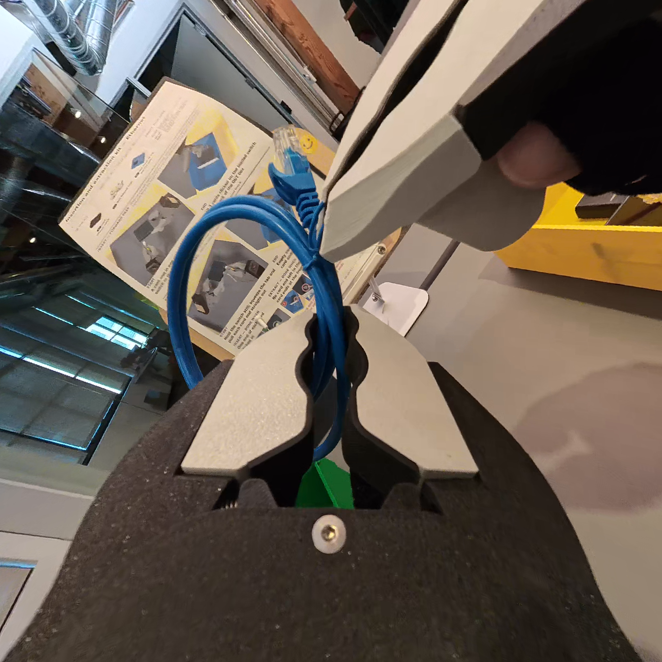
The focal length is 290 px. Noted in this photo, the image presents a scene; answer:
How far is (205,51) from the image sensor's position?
10.901ft

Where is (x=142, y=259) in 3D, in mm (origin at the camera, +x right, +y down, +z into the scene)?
(-263, -100, 407)

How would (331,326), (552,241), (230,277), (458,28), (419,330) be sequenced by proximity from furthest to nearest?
(419,330) → (230,277) → (552,241) → (331,326) → (458,28)

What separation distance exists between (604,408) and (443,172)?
0.31 m

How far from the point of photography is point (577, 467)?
250 mm

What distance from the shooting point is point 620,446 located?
0.24 metres

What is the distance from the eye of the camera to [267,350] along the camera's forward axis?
9.9 cm

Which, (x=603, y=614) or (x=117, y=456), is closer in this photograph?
(x=603, y=614)

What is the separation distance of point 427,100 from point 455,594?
9.7 centimetres

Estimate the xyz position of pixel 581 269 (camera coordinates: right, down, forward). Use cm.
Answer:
(27.0, -6.6, 31.0)

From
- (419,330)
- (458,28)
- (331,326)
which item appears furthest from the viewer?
(419,330)

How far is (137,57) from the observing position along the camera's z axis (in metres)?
2.92

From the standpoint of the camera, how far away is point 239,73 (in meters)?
3.40

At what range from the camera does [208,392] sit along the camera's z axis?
3.23 inches

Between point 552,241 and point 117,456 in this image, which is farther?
point 117,456

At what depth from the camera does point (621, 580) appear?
0.20 metres

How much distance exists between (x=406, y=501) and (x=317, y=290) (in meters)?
0.08

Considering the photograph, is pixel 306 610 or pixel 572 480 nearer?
pixel 306 610

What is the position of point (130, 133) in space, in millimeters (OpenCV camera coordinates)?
(-313, -308, 455)

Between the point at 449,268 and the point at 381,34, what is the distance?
1.75 m

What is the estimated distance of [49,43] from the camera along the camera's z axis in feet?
7.47

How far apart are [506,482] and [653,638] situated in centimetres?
26.5

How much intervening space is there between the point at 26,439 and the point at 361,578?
4710 mm
